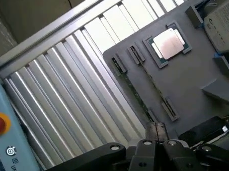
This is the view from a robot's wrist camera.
(1) Do you know how wide the loose processor @ (168, 44) is, in cm?
Solution: 4.8 centimetres
(2) How far into the scene is the ram @ (138, 94), counting from the camera, in cm?
Solution: 34.1 centimetres
(3) How far is the grey holder tray @ (195, 80) from me, looking through this camera, in cm?
Solution: 34.1 centimetres
